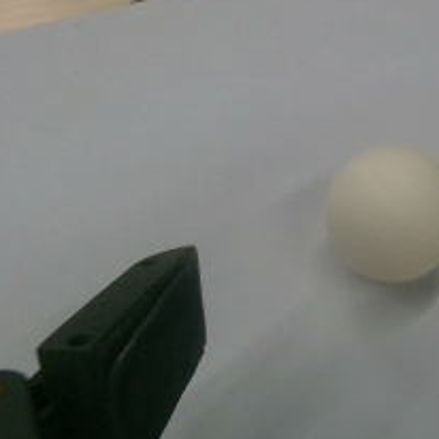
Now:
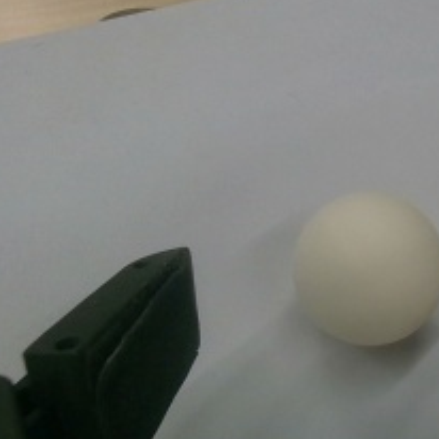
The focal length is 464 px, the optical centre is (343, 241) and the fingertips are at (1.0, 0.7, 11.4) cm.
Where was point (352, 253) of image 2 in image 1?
[381, 197]
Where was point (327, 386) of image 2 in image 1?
[354, 322]
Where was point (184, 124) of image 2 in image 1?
[209, 101]
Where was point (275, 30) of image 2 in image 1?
[293, 13]
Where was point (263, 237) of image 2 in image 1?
[290, 199]
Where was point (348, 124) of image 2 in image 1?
[366, 98]
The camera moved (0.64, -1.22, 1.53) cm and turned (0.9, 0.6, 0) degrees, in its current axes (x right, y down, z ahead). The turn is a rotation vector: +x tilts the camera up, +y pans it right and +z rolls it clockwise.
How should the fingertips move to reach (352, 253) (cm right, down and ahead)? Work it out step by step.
In image 1: (381, 197)
Lens distortion: small
Corrected for the turn = (381, 197) rotated by (-0.9, -0.6, 0) degrees = (376, 204)
Parallax in y = 204 − 253 = -49 px
Pixels from centre = 204 − 241 = -37 px
Depth = (focal length × move down − pixels from centre × move ahead) / parallax = (464 × (-1.22) − (-37) × 1.53) / (-49) = (-566.08 − (-56.61)) / (-49) = -509.47 / (-49) = 10.4 cm
Right of the camera = (x − centre x) × depth / focal length = (352 − 343) × 10.4 / 464 = 0.2 cm
Down from the camera = (y − centre y) × depth / focal length = (253 − 241) × 10.4 / 464 = 0.3 cm
From the fingertips = (right, down, depth) − fingertips = (0.2, 0.3, 10.4) − (1.0, 0.7, 11.4) = (-0.8, -0.4, -1.0) cm
Would closing now pinch that exact spot? yes
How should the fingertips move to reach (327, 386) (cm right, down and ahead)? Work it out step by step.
In image 1: (354, 322)
Lens distortion: small
Corrected for the turn = (354, 322) rotated by (-0.9, -0.6, 0) degrees = (349, 330)
Parallax in y = 330 − 386 = -56 px
Pixels from centre = 330 − 241 = 89 px
Depth = (focal length × move down − pixels from centre × move ahead) / parallax = (464 × (-1.22) − 89 × 1.53) / (-56) = (-566.08 − 136.17) / (-56) = -702.25 / (-56) = 12.5 cm
Right of the camera = (x − centre x) × depth / focal length = (327 − 343) × 12.5 / 464 = -0.4 cm
Down from the camera = (y − centre y) × depth / focal length = (386 − 241) × 12.5 / 464 = 3.9 cm
From the fingertips = (right, down, depth) − fingertips = (-0.4, 3.9, 12.5) − (1.0, 0.7, 11.4) = (-1.4, 3.2, 1.1) cm
Would closing now pinch that exact spot? no
